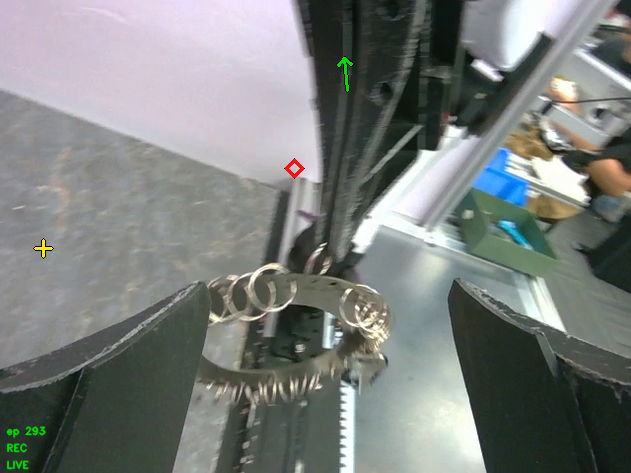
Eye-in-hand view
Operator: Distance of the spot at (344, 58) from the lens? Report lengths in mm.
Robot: about 177 mm
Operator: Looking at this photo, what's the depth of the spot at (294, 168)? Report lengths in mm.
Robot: about 844 mm
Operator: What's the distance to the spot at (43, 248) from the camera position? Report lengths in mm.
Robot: about 536 mm
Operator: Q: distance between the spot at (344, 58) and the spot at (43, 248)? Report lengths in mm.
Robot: about 507 mm
